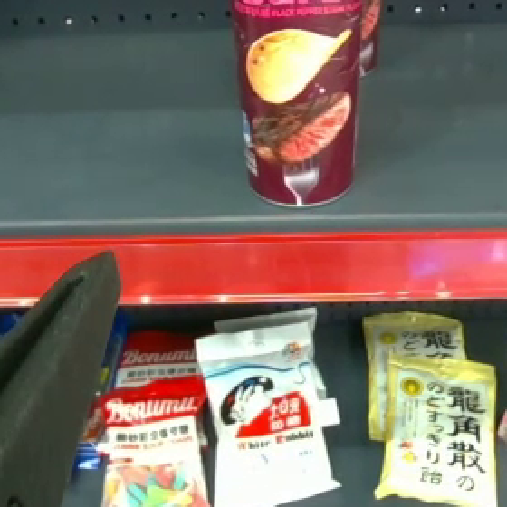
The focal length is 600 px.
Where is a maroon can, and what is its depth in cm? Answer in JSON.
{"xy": [294, 2], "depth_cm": 26.6}
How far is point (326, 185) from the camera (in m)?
0.336
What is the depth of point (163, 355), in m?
0.766
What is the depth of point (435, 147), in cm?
38.9
